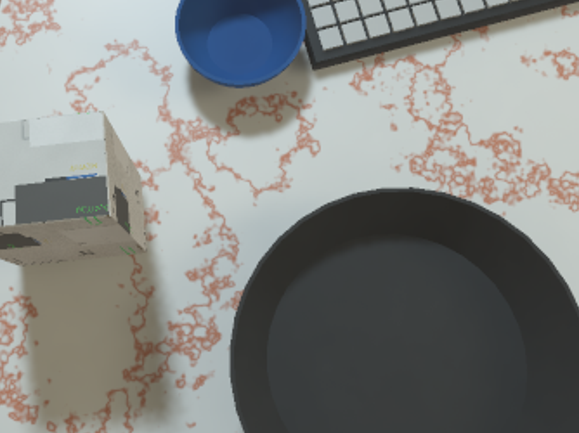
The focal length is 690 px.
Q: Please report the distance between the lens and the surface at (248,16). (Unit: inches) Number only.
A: 22.0
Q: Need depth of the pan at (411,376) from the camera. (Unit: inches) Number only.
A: 20.5
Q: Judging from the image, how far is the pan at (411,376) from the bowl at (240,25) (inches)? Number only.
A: 11.9
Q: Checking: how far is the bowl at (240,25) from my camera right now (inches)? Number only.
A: 22.0
